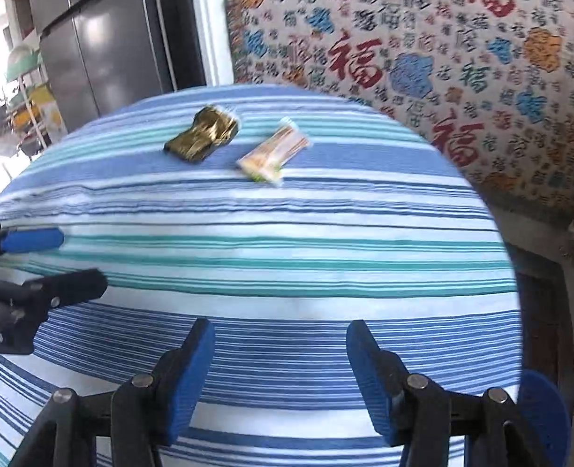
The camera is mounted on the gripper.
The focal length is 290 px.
Question: Find the distance between the patterned throw seen at (448,40) and the camera. (Unit: mm) No need to be exact.
Answer: It's about 395 mm away.

Question: Looking at this photo, what's the depth of the crumpled gold wrapper seen at (200,134) in mm? No need to be exact.
Answer: 276 mm.

Question: Compare the depth of point (278,262) and point (171,310); which is closer to the camera?
Answer: Point (171,310) is the nearer one.

Question: Between point (428,69) and point (290,148), which is at greater depth?
Answer: I think point (428,69).

Question: What depth would a depth sensor at the camera report for point (164,435) in mm? No need to be exact.
Answer: Looks like 57 mm.

